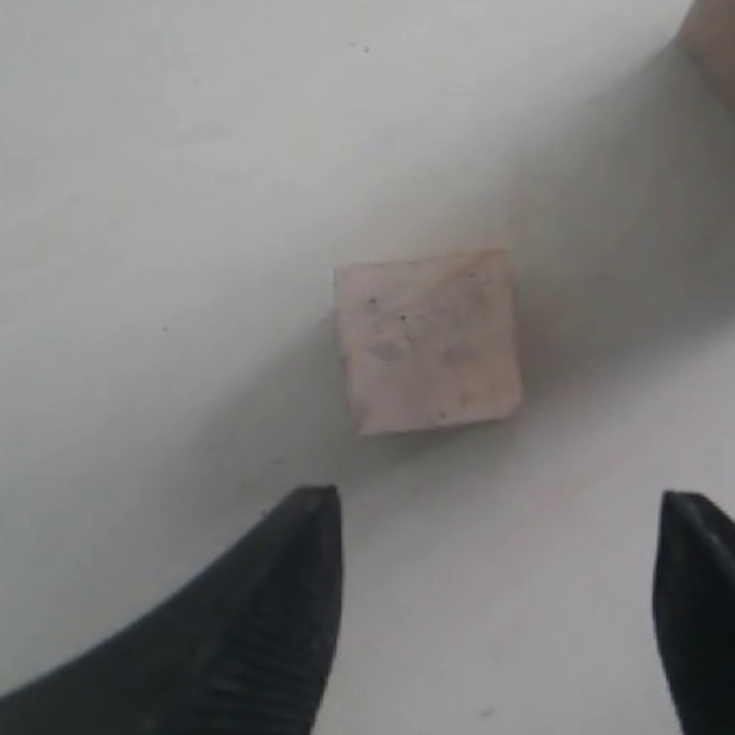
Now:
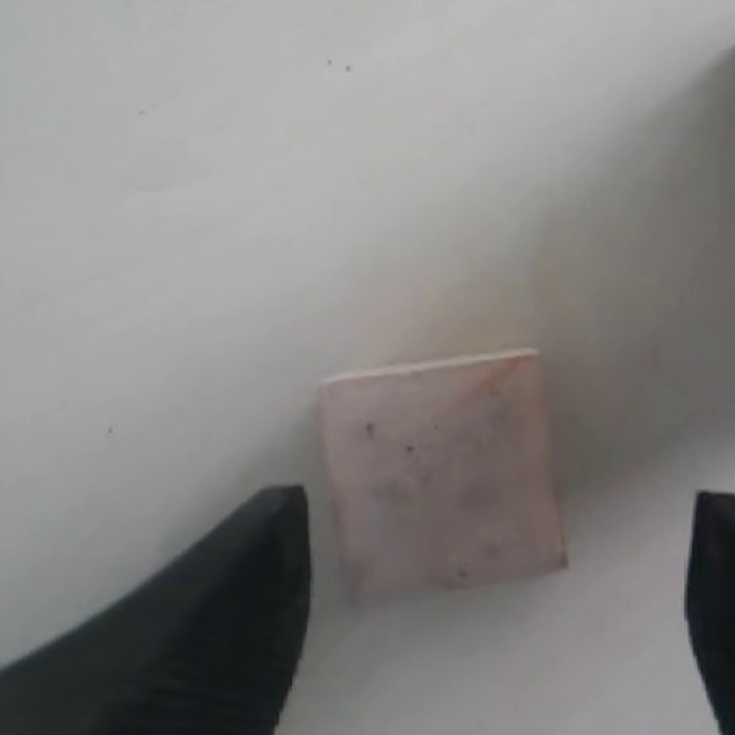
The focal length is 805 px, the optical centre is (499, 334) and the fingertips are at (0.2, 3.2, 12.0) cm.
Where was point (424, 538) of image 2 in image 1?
[413, 388]
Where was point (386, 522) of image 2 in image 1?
[384, 375]
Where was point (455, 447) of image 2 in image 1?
[438, 317]
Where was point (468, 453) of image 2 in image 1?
[449, 322]
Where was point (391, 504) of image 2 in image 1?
[388, 361]
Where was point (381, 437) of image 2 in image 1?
[381, 308]
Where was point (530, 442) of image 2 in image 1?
[497, 314]
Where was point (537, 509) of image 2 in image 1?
[501, 367]
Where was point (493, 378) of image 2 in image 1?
[469, 264]
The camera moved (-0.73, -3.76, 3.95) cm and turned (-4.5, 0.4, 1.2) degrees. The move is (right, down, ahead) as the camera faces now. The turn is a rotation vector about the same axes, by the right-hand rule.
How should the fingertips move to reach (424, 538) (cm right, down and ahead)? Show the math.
Same point in image 1: (413, 388)
Lens distortion: small
With the camera's turn undone = (413, 388) rotated by (4.5, -0.4, -1.2) degrees = (408, 327)
Parallax in y = 327 - 538 = -211 px
Pixels from centre = 327 - 334 = -7 px
Depth = (focal length × move down - pixels from centre × move ahead) / parallax = (805 × (-3.76) - (-7) × 3.95) / (-211) = (-3026.8 - (-27.65)) / (-211) = -2999.15 / (-211) = 14.2 cm
Right of the camera = (x - centre x) × depth / focal length = (424 - 499) × 14.2 / 805 = -1.3 cm
Down from the camera = (y - centre y) × depth / focal length = (538 - 334) × 14.2 / 805 = 3.6 cm
From the fingertips = (right, down, depth) - fingertips = (-1.3, 3.6, 14.2) - (0.2, 3.2, 12.0) = (-1.5, 0.4, 2.2) cm
If I closed now, would that point be between the fingertips? no
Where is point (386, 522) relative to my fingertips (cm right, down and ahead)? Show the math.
Same point in image 1: (384, 375)
Lens distortion: small
With the camera's turn undone = (384, 375) rotated by (4.5, -0.4, -1.2) degrees = (379, 314)
Parallax in y = 314 - 522 = -208 px
Pixels from centre = 314 - 334 = -20 px
Depth = (focal length × move down - pixels from centre × move ahead) / parallax = (805 × (-3.76) - (-20) × 3.95) / (-208) = (-3026.8 - (-79)) / (-208) = -2947.8 / (-208) = 14.2 cm
Right of the camera = (x - centre x) × depth / focal length = (386 - 499) × 14.2 / 805 = -2.0 cm
Down from the camera = (y - centre y) × depth / focal length = (522 - 334) × 14.2 / 805 = 3.3 cm
From the fingertips = (right, down, depth) - fingertips = (-2.0, 3.3, 14.2) - (0.2, 3.2, 12.0) = (-2.2, 0.1, 2.2) cm
If I closed now, would that point be between the fingertips? no
